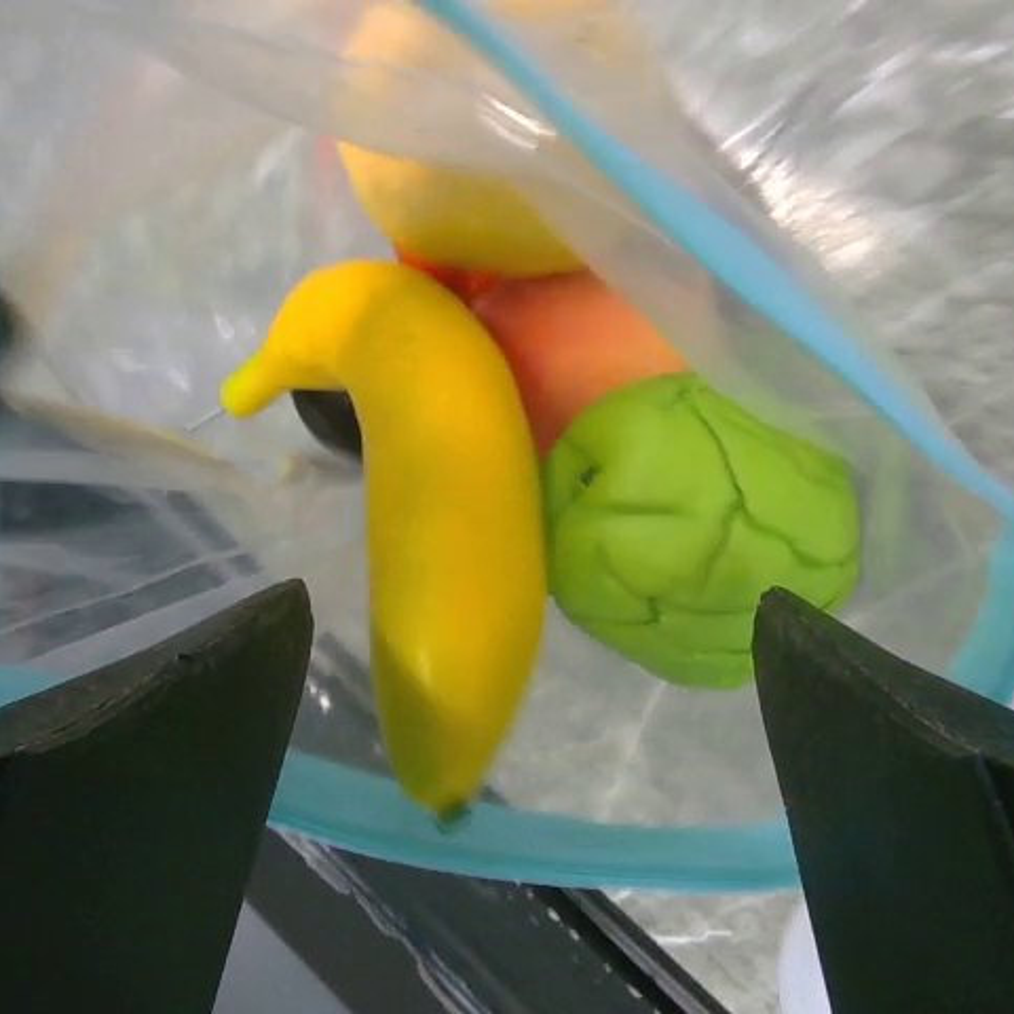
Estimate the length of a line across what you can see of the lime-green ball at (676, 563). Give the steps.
Real size ≈ 5.6 cm
Edge pixels: (623, 655), (758, 421)
Size in pixels = √((758 − 623)² + (655 − 421)²) = 270 px
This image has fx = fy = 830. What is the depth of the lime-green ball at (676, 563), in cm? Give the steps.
Distance from the camera = focal length × real size / size in pixels = 830 × 5.6 / 270 = 17.2 cm
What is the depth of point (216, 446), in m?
0.383
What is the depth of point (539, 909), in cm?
33.7
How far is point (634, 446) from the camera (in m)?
0.166
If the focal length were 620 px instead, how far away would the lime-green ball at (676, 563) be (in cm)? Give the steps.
Distance from the camera = focal length × real size / size in pixels = 620 × 5.6 / 270 = 12.9 cm
